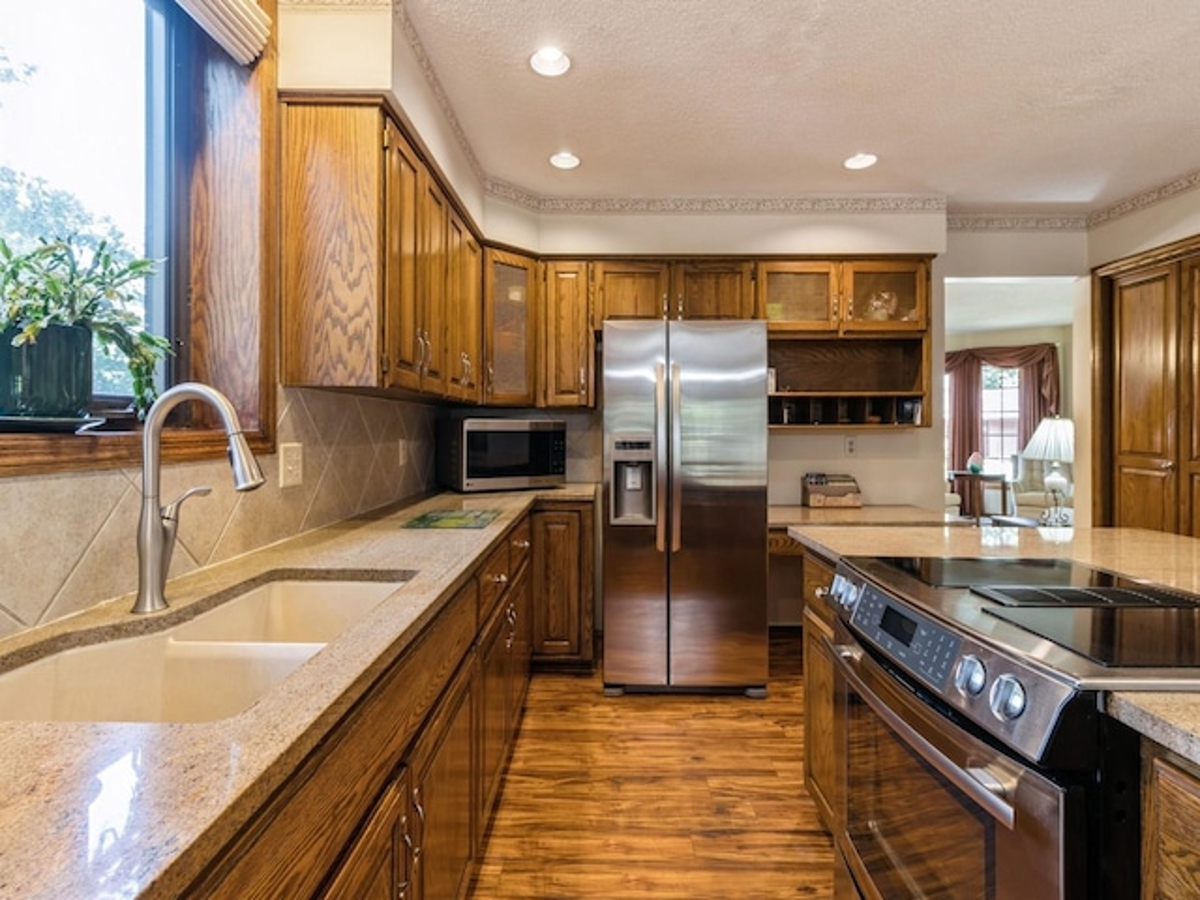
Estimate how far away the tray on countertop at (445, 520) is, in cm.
210.7
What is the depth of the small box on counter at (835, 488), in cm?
351.0
